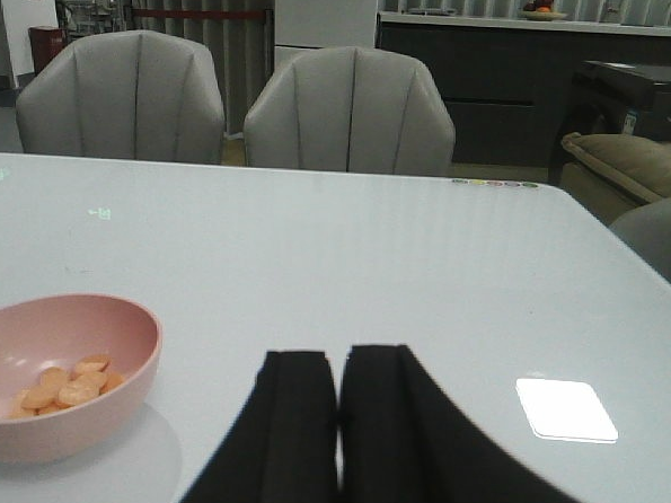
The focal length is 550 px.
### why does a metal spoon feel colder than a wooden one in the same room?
metal conducts heat away from your hand faster than wood does.

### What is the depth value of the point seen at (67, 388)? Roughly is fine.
368mm

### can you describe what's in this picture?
a black gripper reaches over a white table with a pink bowl of orange slices on it, and there are grey padded chairs behind.

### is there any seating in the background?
yes, there is

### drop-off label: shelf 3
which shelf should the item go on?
it should go on shelf 3.

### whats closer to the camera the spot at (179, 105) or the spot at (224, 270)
the spot at (224, 270)

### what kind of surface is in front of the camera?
a white table top

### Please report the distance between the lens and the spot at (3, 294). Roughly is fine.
508mm

